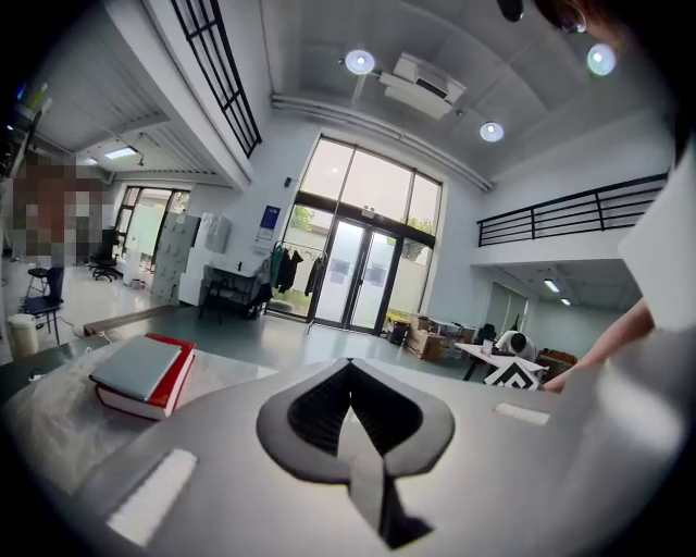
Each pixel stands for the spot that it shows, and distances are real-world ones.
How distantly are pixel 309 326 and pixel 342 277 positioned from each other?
1.222 m

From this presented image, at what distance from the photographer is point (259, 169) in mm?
2807

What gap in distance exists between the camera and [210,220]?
2.335 metres

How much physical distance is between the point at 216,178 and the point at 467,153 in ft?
20.529

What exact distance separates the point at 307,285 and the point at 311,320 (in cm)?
83.2

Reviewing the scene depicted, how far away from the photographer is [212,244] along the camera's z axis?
7.784 ft

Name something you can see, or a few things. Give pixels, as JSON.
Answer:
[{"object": "red hardback book", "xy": [173, 385]}]

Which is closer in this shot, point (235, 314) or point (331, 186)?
point (235, 314)

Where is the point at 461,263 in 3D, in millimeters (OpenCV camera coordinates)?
(2963, -372, 3693)

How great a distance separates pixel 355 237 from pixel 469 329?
132.35 inches

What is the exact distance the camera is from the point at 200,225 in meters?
2.301

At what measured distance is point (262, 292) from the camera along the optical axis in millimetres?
2788

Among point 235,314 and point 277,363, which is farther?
point 235,314

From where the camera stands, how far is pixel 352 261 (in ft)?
11.595

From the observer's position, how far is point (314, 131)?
2.996m

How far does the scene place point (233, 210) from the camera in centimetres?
274.5

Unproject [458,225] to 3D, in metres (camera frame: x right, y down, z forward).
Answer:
(2.905, -1.362, 3.655)

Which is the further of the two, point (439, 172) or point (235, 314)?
point (439, 172)
